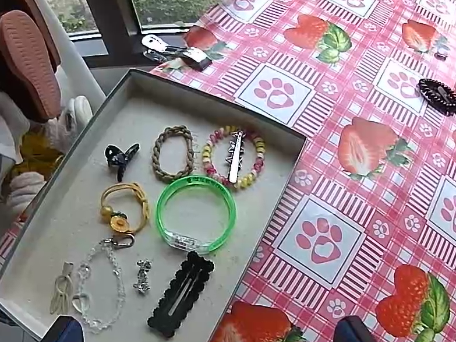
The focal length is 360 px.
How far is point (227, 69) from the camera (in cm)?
40.9
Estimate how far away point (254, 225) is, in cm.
34.9
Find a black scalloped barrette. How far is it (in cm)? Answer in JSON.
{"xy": [181, 295], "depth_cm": 33.1}
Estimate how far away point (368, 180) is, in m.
0.36
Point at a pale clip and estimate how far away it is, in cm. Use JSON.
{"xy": [63, 292], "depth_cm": 33.9}
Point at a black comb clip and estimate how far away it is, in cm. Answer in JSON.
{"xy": [441, 97], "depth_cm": 37.7}
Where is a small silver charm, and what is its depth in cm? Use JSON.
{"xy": [144, 277], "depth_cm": 33.7}
